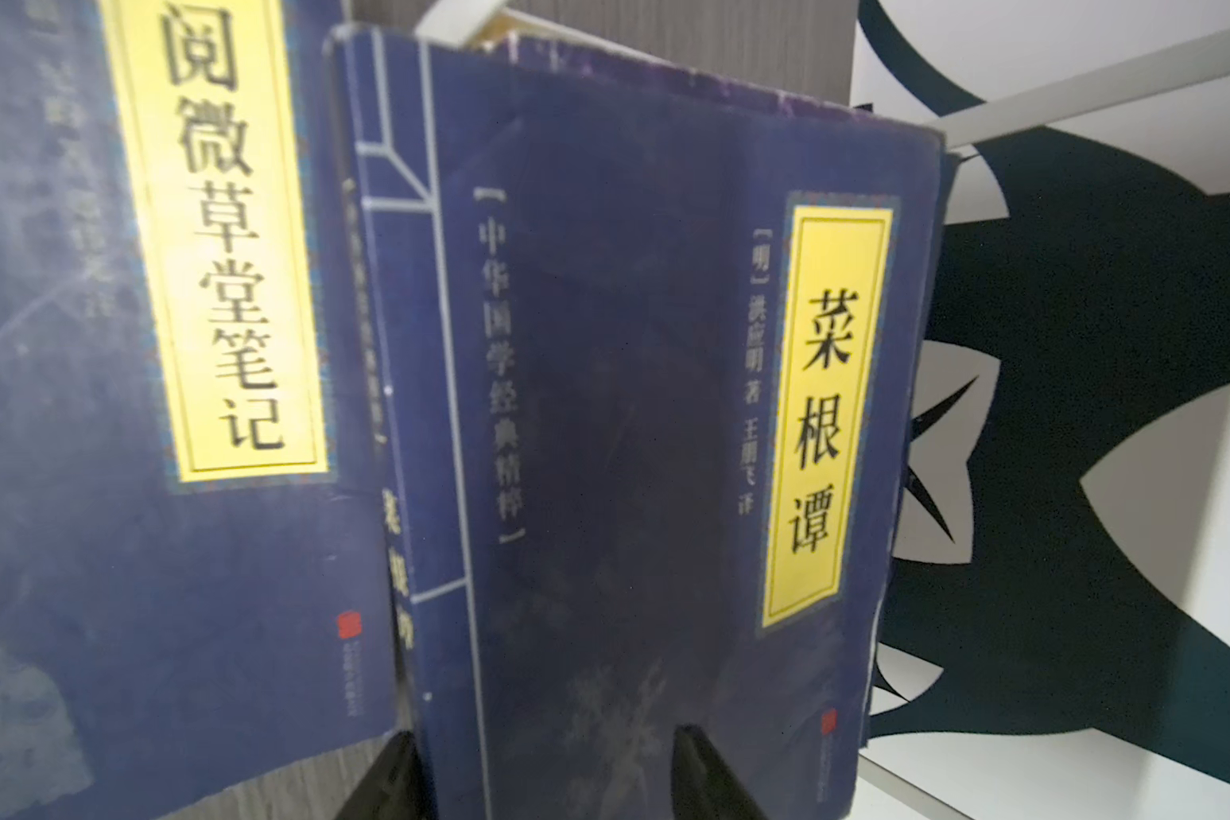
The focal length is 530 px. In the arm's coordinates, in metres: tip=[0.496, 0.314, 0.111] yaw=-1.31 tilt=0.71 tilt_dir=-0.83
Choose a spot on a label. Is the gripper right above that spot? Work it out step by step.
Label: pixel (191, 22)
Where the gripper would land: (523, 726)
Offset right in the picture ≈ -0.037 m
Offset up in the picture ≈ 0.120 m
Picture right, in the arm's axes = (cos(yaw), sin(yaw)) = (cos(-1.31), sin(-1.31)) = (0.258, -0.966)
Picture up, in the arm's axes = (-sin(yaw), cos(yaw)) = (0.966, 0.258)
Move = offset right × picture right + offset up × picture up = -0.037 × (0.258, -0.966) + 0.120 × (0.966, 0.258) = (0.106, 0.067) m
Target = tip + move = (0.496, 0.314) + (0.106, 0.067) = (0.602, 0.381) m
Distance to move = √(0.106² + 0.067²) = 0.125 m
Lined up (within 0.02 m)? 0.125 ≥ 0.02, so no
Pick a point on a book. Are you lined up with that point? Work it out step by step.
Book: pixel (642, 268)
Where the gripper would land: (523, 726)
Offset right in the picture ≈ 0.024 m
Offset up in the picture ≈ 0.079 m
Picture right, in the arm's axes = (cos(yaw), sin(yaw)) = (cos(-1.31), sin(-1.31)) = (0.258, -0.966)
Picture up, in the arm's axes = (-sin(yaw), cos(yaw)) = (0.966, 0.258)
Move = offset right × picture right + offset up × picture up = 0.024 × (0.258, -0.966) + 0.079 × (0.966, 0.258) = (0.083, -0.003) m
Target = tip + move = (0.496, 0.314) + (0.083, -0.003) = (0.579, 0.311) m
Distance to move = √(0.083² + (-0.003)²) = 0.083 m
Lined up (within 0.02 m)? 0.083 ≥ 0.02, so no
